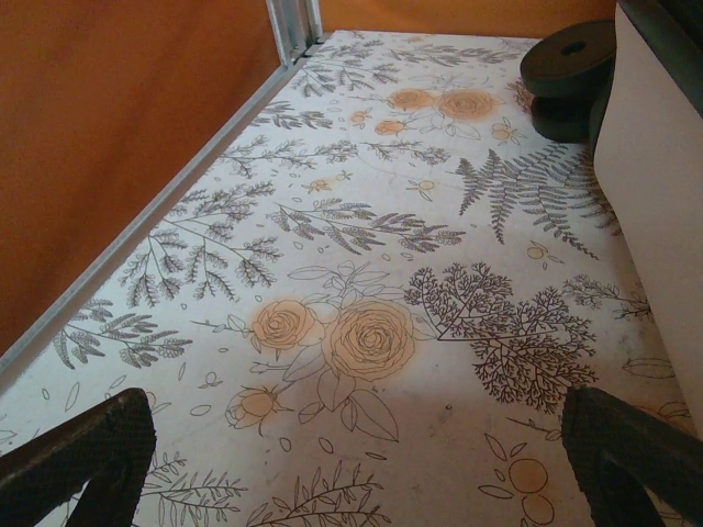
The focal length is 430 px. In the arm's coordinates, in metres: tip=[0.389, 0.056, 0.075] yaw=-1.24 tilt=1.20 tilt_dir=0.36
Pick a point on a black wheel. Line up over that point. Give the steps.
Black wheel: pixel (566, 66)
Where the gripper would land: (378, 492)
Gap right in the picture ≈ 0.116 m
Gap up in the picture ≈ 0.201 m
Picture right, in the arm's axes = (cos(yaw), sin(yaw)) = (cos(-1.24), sin(-1.24)) = (0.325, -0.946)
Picture up, in the arm's axes = (-sin(yaw), cos(yaw)) = (0.946, 0.325)
Move = gap right × picture right + gap up × picture up = 0.116 × (0.325, -0.946) + 0.201 × (0.946, 0.325) = (0.228, -0.044) m
New position = tip + move = (0.389, 0.056) + (0.228, -0.044) = (0.617, 0.012) m
Length of the move = √(0.228² + (-0.044)²) = 0.232 m
Lined up before moving (within 0.02 m)? 0.232 ≥ 0.02, so no
